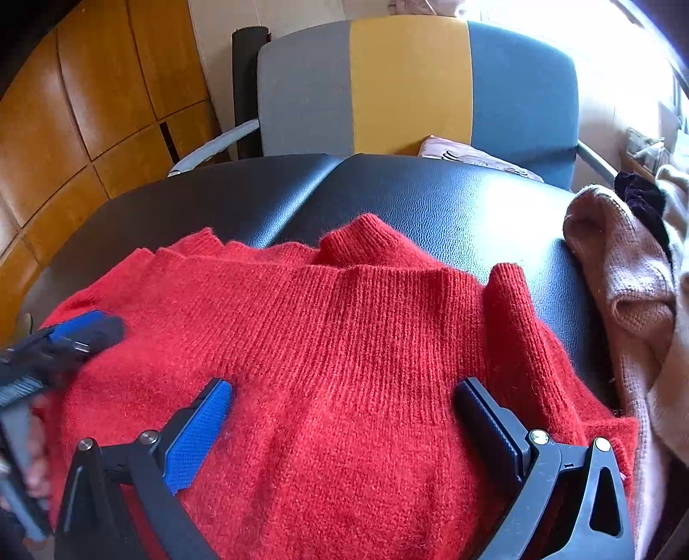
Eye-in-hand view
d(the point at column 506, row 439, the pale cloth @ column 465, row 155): 0.779 meters.
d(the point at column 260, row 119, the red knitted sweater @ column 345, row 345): 1.110 meters.
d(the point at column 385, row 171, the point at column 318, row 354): 0.274 meters.
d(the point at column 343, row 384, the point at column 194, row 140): 1.506 meters.
